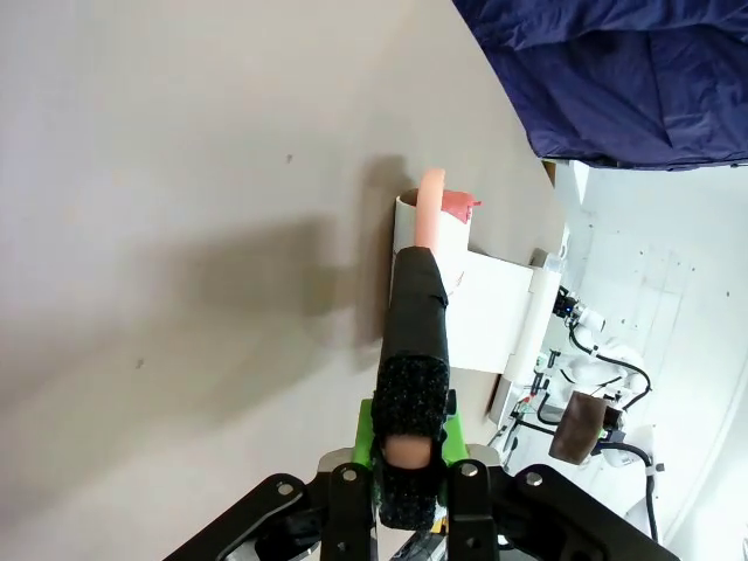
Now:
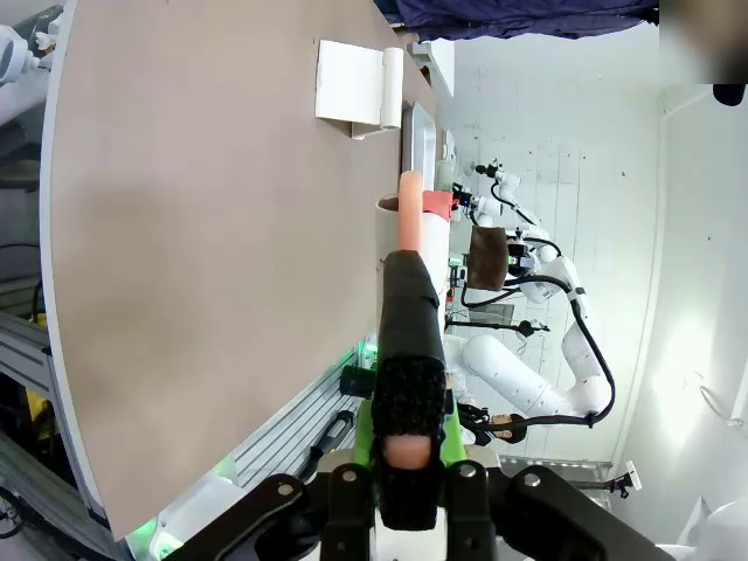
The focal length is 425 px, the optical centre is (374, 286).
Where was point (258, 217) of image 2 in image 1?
hidden
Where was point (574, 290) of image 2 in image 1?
[655, 466]
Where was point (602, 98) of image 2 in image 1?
[722, 208]
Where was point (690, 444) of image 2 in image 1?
out of view
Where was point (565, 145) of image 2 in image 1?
[676, 251]
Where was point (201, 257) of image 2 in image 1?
out of view
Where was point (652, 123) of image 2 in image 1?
out of view
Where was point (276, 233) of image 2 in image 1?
hidden
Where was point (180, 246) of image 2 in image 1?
out of view
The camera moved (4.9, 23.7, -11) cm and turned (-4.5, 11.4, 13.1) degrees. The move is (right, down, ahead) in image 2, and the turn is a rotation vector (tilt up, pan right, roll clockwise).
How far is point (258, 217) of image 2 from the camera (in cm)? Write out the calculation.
In image 1: hidden, so can't triangulate
Depth ≈ 39.0 cm
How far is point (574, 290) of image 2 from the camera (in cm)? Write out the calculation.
In image 1: (655, 466)
Lens distortion: too large to triangulate
Depth ≈ 118.4 cm
